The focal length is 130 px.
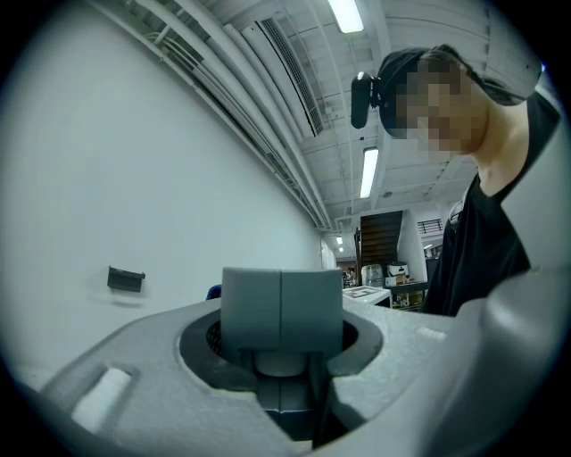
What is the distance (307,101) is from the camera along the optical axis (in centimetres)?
101.5

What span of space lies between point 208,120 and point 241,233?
3.594ft

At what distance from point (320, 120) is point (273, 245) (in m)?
1.60

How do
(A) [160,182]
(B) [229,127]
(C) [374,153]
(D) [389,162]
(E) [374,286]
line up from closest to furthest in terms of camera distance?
1. (A) [160,182]
2. (B) [229,127]
3. (C) [374,153]
4. (D) [389,162]
5. (E) [374,286]

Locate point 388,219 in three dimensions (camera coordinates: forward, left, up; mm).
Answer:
(3220, -3040, 196)

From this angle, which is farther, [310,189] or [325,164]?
[310,189]

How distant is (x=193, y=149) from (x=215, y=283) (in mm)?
1015

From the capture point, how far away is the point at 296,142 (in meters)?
1.44

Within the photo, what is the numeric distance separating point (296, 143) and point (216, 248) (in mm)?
1421

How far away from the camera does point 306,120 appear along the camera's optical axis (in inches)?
47.78

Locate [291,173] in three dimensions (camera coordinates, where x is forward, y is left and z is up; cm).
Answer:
(196.4, -15.7, 79.7)

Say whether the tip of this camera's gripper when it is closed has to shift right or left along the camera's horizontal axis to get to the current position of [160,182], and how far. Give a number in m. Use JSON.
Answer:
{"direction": "left", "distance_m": 0.724}

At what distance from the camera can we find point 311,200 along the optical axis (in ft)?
8.19

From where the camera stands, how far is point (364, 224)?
355.4cm

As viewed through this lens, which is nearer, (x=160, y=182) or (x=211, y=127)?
(x=160, y=182)

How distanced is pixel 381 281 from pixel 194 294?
13.319ft

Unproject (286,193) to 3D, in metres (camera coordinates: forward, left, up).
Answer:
(2.366, -0.105, 0.587)

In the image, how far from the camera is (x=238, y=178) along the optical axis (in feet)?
4.20

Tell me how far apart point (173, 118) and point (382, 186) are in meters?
3.35

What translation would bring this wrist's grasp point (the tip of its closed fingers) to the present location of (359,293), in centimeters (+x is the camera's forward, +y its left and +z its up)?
(5.1, -10.0, -4.0)

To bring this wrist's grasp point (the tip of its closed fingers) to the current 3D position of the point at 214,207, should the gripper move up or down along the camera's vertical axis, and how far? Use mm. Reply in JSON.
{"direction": "up", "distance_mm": 198}

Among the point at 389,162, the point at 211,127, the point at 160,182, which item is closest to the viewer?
the point at 160,182

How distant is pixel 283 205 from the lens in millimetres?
2155

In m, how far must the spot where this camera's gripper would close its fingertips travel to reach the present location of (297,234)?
2.47

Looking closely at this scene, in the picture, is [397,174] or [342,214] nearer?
[397,174]

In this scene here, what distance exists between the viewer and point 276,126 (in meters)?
1.26

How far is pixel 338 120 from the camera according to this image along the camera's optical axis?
4.431 ft
